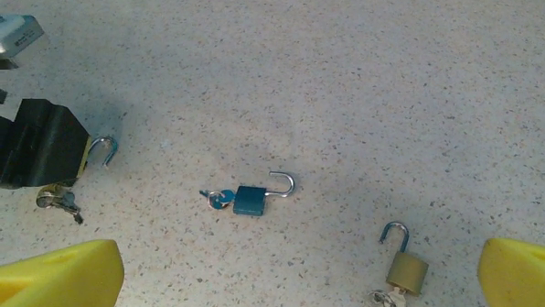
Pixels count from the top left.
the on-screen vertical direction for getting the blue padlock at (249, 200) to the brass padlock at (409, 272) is down
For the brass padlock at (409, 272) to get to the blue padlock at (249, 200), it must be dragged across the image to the left.
